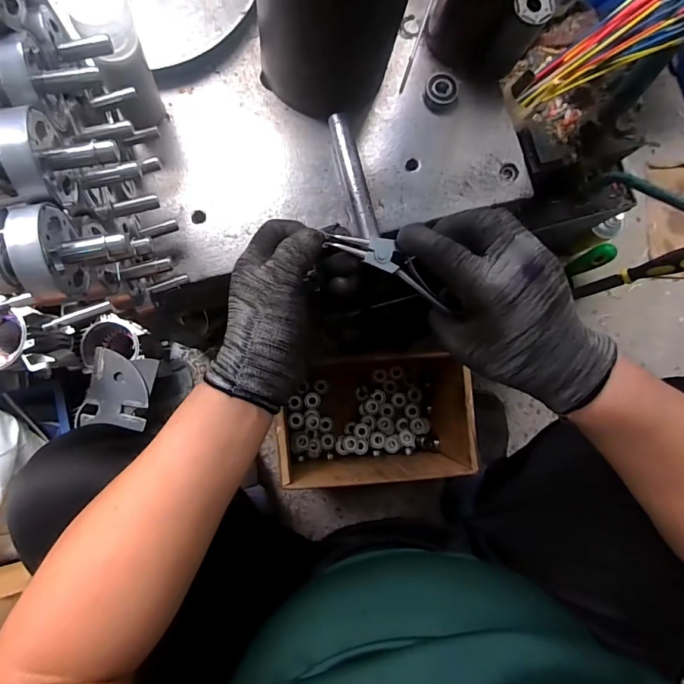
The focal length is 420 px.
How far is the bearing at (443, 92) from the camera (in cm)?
44.1
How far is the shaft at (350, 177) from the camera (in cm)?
42.2
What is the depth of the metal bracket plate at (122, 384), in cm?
68.4
